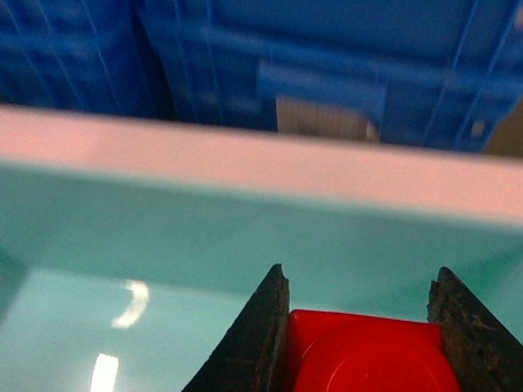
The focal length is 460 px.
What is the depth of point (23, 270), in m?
0.272
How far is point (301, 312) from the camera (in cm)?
8.5
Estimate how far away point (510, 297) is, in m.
0.224
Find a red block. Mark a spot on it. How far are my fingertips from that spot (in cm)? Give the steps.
Where the fingertips would meet: at (356, 279), depth ≈ 10.1 cm
Red block: at (368, 377), depth ≈ 7.0 cm
Forward = object depth − fingertip depth = 7.0 − 10.1 = -3.1 cm
Right of the fingertips ≈ -0.1 cm
Down from the fingertips ≈ 0.8 cm
Total distance = √(forward² + right² + down²) = √((-3.1)² + (-0.1)² + 0.8²) = 3.2 cm
